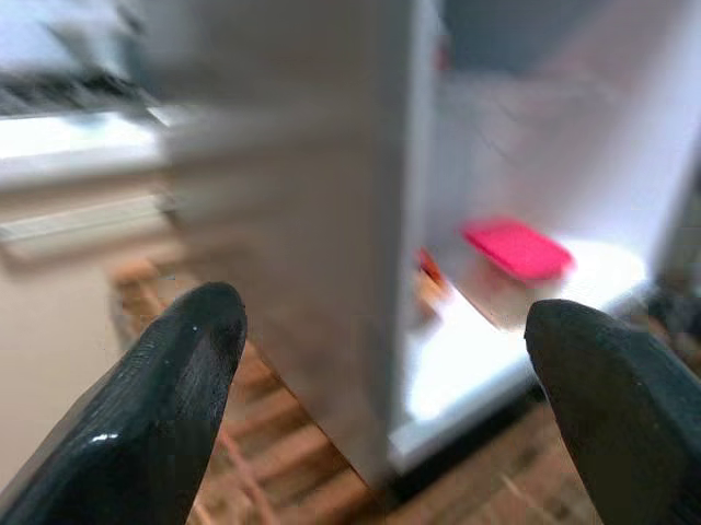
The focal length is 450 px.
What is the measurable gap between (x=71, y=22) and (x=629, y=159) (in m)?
0.959

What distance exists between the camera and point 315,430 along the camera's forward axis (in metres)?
0.339

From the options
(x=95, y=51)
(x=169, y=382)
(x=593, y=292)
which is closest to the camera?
(x=169, y=382)

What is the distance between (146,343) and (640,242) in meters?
0.537

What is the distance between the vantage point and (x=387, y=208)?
223 millimetres

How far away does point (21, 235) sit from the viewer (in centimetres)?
50.7

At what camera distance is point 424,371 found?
32.7cm

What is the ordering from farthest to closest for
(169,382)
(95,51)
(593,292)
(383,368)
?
(95,51), (593,292), (383,368), (169,382)

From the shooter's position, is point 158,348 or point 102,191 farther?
point 102,191

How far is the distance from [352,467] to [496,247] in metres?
0.234

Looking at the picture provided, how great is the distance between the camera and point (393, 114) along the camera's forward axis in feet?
0.650

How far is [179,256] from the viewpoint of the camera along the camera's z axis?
58.2 centimetres

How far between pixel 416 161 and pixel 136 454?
0.567 feet

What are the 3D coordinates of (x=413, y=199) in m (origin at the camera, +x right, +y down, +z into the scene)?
(0.028, -0.030, 0.212)

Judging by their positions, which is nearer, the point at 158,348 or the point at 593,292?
the point at 158,348

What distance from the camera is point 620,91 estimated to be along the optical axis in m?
0.458

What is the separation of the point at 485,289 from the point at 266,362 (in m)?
0.212

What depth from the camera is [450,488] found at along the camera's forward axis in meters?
0.306

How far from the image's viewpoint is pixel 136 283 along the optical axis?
1.801 feet

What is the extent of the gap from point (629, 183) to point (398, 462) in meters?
0.392

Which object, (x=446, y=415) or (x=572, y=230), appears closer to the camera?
(x=446, y=415)

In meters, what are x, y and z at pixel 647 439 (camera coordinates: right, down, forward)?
(0.041, 0.025, 0.062)

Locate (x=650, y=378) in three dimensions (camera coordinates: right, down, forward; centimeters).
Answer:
(4.3, 1.7, 6.4)
